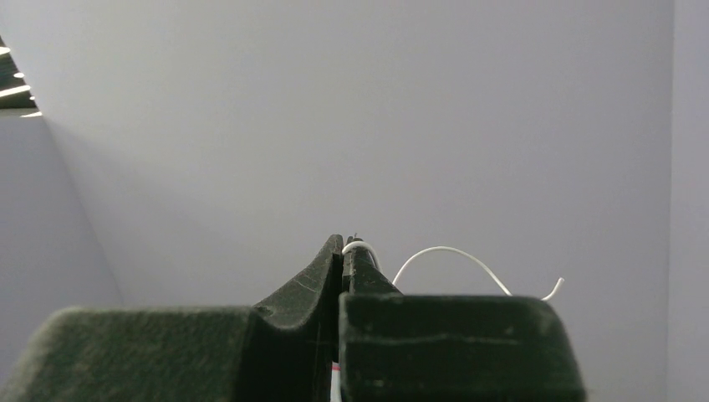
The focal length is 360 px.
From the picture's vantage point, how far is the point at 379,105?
662mm

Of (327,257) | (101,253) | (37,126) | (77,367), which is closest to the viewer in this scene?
(77,367)

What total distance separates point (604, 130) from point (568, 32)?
0.168 m

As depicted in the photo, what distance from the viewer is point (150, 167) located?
807 millimetres

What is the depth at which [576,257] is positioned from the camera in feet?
2.117

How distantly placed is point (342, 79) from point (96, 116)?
0.573 metres

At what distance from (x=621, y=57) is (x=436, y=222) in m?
0.397

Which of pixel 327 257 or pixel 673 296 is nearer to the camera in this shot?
pixel 327 257

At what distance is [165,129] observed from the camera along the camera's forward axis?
2.531 ft

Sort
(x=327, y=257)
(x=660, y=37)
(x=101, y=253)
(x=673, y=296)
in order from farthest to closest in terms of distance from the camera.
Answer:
(x=101, y=253) > (x=673, y=296) > (x=660, y=37) > (x=327, y=257)

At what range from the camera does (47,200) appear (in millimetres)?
788

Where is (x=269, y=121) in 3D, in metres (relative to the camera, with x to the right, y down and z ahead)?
(-0.180, -0.154, 0.714)

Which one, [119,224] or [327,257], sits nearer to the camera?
[327,257]

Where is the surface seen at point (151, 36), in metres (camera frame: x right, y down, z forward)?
(-0.418, -0.324, 0.716)

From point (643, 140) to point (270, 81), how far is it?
65.2cm

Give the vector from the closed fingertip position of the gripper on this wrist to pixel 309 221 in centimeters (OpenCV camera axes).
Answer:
(-10.1, 2.7, 60.5)

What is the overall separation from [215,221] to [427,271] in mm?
476

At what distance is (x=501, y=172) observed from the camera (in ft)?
2.113

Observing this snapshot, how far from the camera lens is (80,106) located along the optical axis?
2.624 feet

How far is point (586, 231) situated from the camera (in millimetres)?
630

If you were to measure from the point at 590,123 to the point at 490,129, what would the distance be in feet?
0.516

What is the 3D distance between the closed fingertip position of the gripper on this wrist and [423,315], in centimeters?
11.7

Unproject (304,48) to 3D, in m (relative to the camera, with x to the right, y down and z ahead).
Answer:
(-0.103, -0.275, 0.663)

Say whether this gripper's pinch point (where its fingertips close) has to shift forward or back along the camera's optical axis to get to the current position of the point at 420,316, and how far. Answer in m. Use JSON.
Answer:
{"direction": "back", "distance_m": 0.116}

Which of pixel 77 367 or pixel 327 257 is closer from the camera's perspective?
pixel 77 367

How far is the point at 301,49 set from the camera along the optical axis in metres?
0.665

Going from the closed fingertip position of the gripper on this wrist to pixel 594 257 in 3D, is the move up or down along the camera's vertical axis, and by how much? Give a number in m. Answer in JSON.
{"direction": "down", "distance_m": 0.084}
